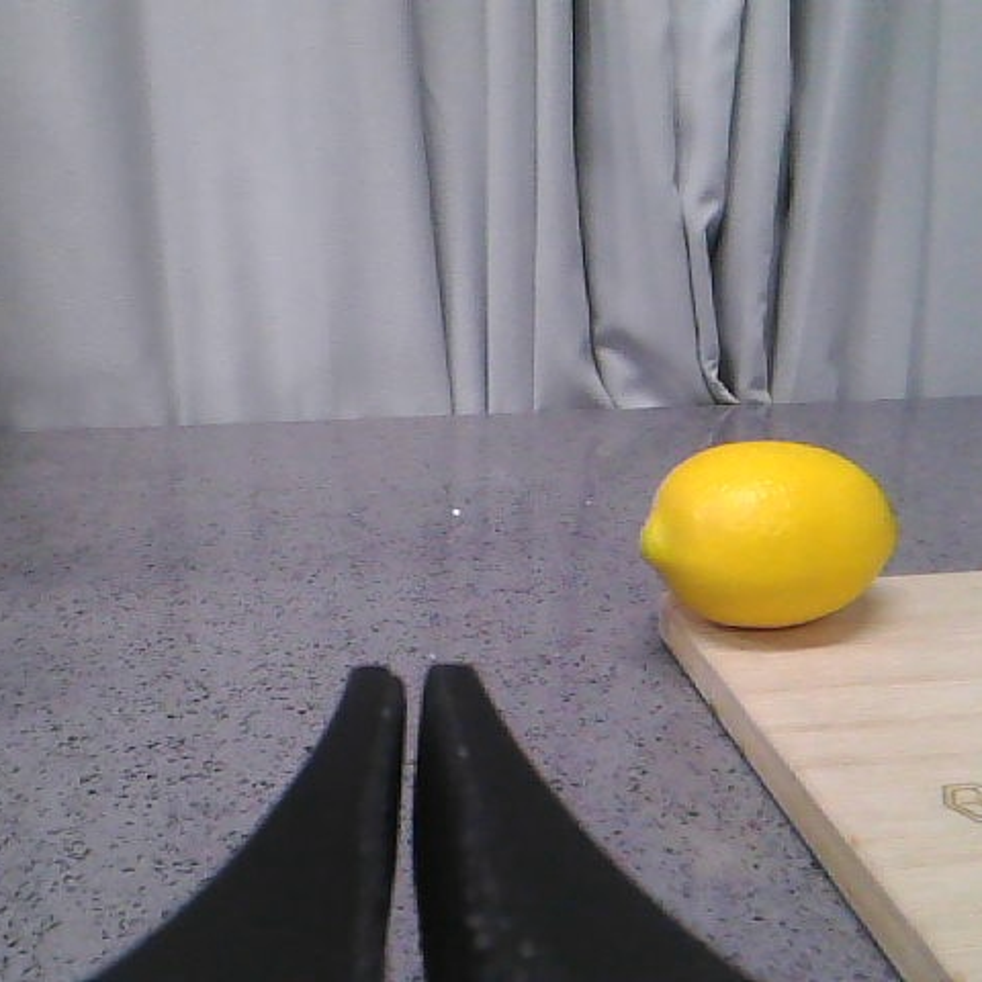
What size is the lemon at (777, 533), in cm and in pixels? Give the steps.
Real size ≈ 8.5 cm
Endpoints: (641, 533), (897, 533)
Size in the image = 897 - 641 = 256 px
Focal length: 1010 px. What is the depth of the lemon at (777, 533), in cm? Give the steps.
Distance = focal length · real size / size in the image = 1010 · 8.5 / 256 = 33.5 cm
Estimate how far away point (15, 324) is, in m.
0.67
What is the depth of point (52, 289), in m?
0.67
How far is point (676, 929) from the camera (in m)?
0.07
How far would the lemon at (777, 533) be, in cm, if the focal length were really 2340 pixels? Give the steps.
Distance = focal length · real size / size in the image = 2340 · 8.5 / 256 = 77.7 cm
